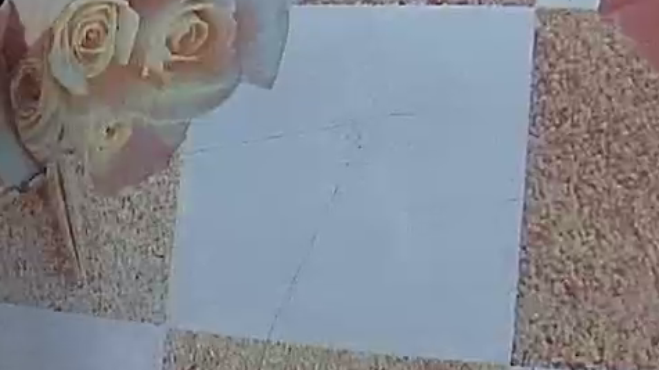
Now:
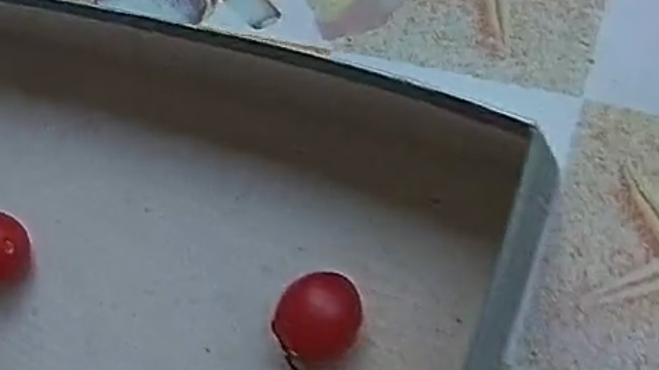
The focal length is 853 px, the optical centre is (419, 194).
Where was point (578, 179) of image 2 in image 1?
out of view
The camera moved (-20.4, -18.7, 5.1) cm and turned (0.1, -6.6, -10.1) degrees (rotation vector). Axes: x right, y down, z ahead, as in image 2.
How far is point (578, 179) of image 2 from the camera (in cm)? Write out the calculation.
Match in image 1: out of view, so can't triangulate
Estimated depth ≈ 19.5 cm
